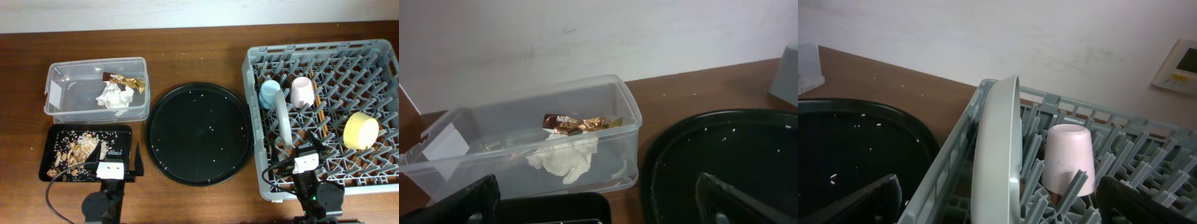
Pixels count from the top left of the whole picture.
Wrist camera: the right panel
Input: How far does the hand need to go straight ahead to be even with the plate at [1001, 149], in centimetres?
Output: In the gripper's forward direction, the gap from the tips to the plate at [1001, 149] measures 1.5 cm.
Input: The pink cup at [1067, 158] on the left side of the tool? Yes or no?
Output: no
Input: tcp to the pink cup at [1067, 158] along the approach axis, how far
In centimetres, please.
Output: Looking down the gripper's axis, the fingertips are behind the pink cup at [1067, 158] by 14.7 cm.
